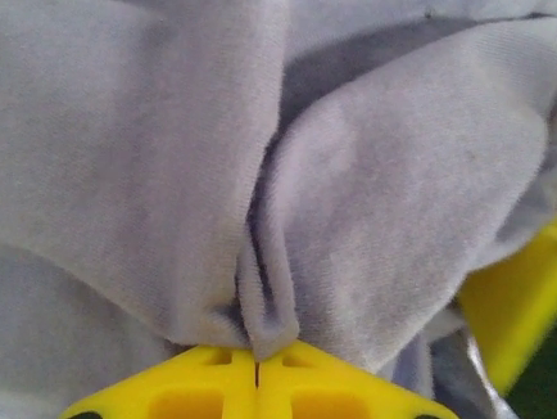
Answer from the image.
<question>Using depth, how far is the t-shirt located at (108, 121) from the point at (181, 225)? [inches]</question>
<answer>0.9 in</answer>
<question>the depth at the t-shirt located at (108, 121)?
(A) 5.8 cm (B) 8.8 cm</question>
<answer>B</answer>
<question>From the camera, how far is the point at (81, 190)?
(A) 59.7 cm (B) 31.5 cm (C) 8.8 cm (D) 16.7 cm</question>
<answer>C</answer>
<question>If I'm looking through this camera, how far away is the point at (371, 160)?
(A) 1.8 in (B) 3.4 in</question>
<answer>B</answer>
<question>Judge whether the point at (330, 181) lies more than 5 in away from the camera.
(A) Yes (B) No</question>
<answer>B</answer>
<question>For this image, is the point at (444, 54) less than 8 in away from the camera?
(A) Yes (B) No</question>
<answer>A</answer>
